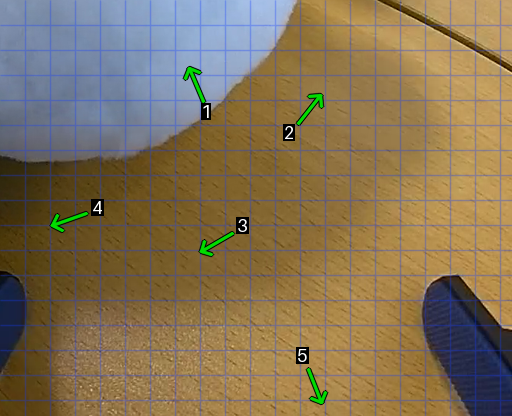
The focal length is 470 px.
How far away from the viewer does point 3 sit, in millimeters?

Approximately 124 millimetres.

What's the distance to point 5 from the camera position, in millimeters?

Approximately 107 millimetres.

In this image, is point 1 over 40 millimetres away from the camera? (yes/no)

Yes.

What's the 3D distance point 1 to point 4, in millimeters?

Approximately 67 millimetres.

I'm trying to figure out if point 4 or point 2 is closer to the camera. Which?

Point 4.

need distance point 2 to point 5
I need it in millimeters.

Approximately 95 millimetres.

